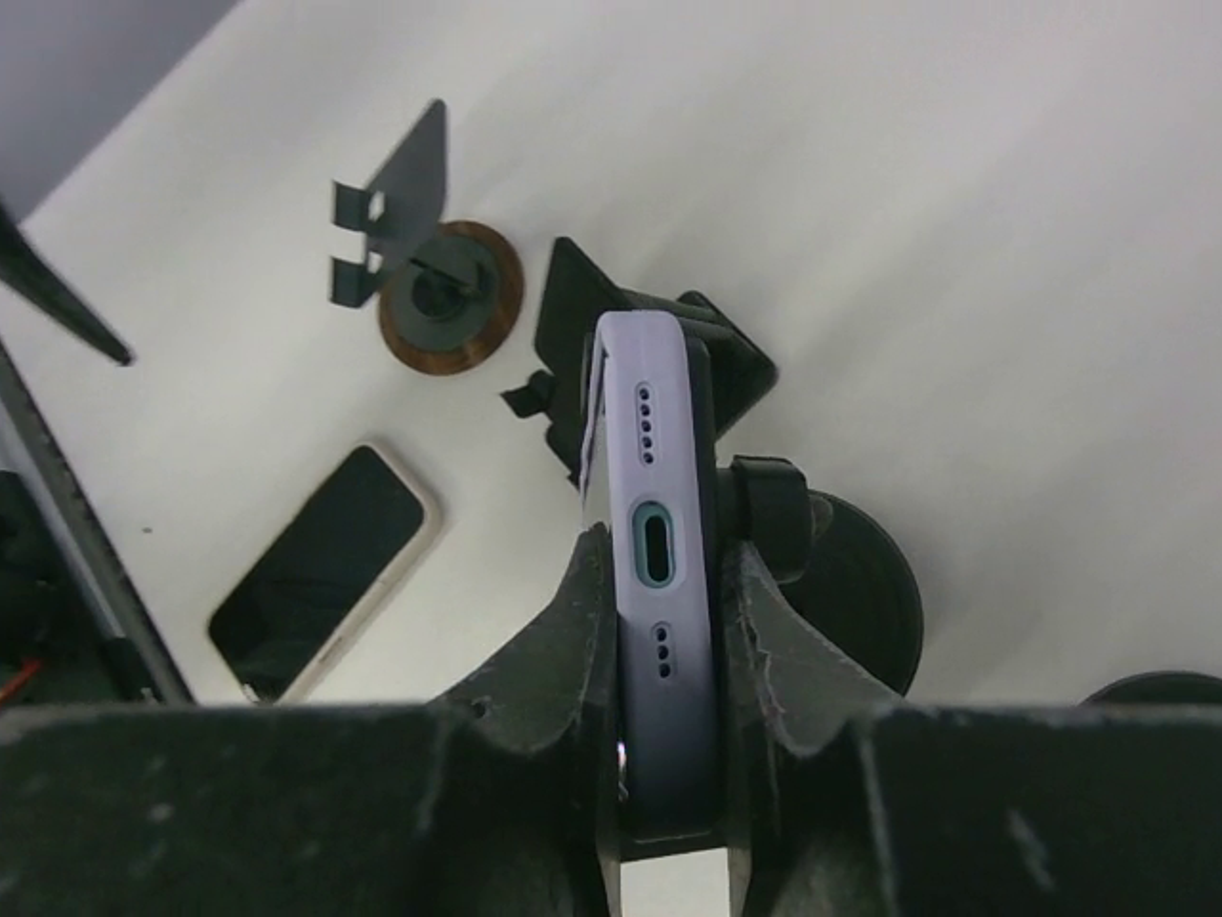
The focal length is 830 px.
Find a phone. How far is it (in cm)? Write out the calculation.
Position in the image: (302, 602)
Edge pixels: (240, 680), (409, 473)
Apparent size = sqrt((409 - 240)**2 + (680 - 473)**2) = 267 px
Actual size ~ 15.0 cm
Depth = focal length * actual size / apparent size = 830 * 15.0 / 267 = 46.6 cm
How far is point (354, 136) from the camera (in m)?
0.528
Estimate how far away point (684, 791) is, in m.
0.101
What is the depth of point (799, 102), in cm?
44.9
